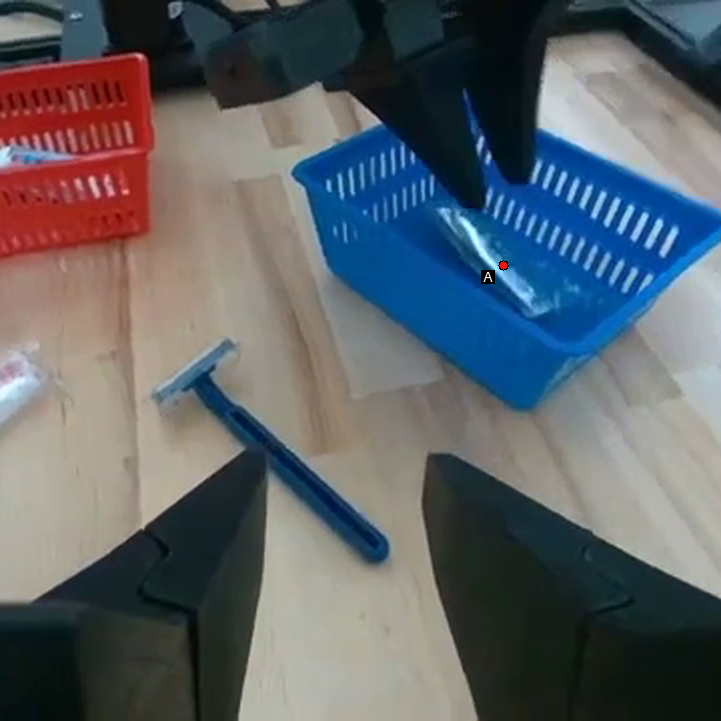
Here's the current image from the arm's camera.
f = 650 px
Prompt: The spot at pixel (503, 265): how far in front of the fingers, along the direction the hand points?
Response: 21.6 centimetres.

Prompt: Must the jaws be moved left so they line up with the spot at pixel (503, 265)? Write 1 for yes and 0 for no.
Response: 0

